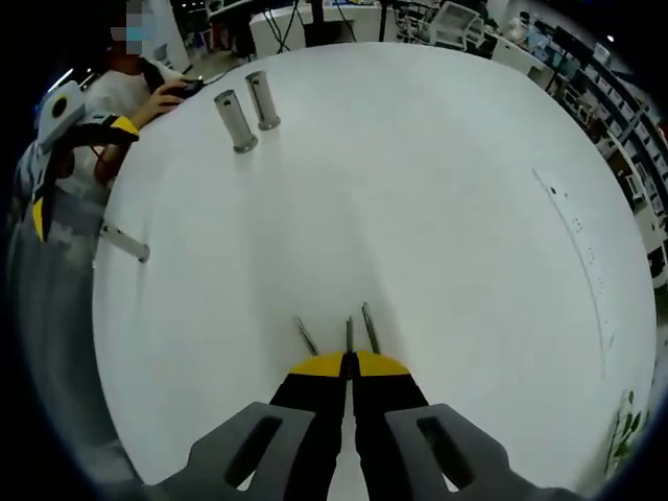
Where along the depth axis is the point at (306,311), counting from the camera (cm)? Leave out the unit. 13.2
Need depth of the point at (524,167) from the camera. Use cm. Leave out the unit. 18.0
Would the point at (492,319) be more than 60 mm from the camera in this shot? yep
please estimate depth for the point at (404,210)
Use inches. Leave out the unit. 6.1
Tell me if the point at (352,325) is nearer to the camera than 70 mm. nope
